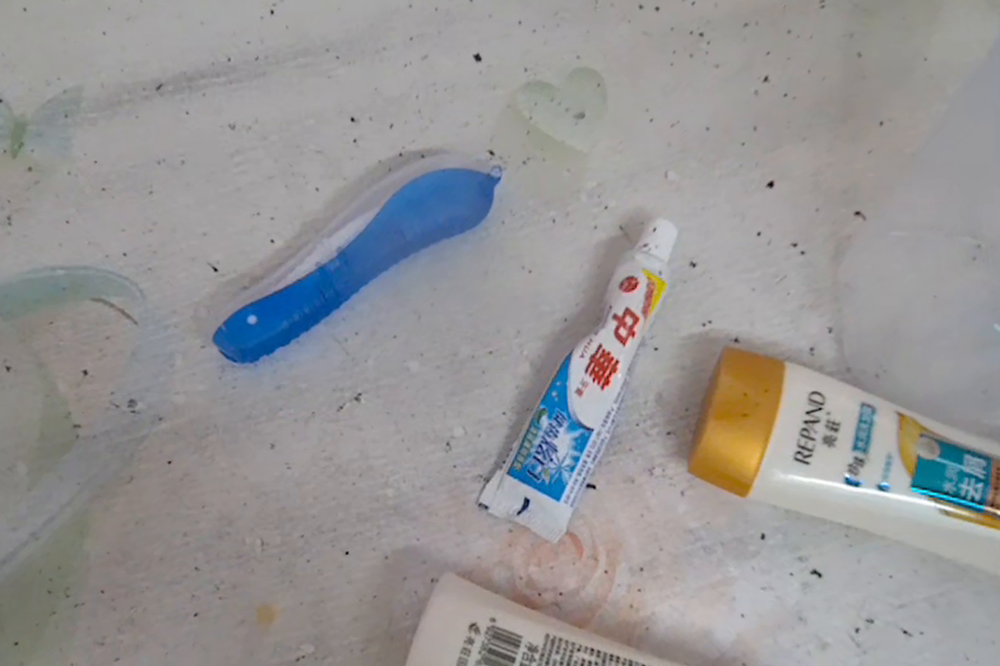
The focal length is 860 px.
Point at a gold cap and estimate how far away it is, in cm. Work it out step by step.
Position in the image: (737, 424)
Endpoints: (719, 485), (759, 355)
Size in the image = √((759 - 719)² + (485 - 355)²) = 136 px
Physical size ≈ 3.9 cm
Distance = focal length × physical size / size in the image = 860 × 3.9 / 136 = 24.7 cm
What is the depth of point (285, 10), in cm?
32.0
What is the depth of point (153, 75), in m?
0.31
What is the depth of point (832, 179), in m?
0.30
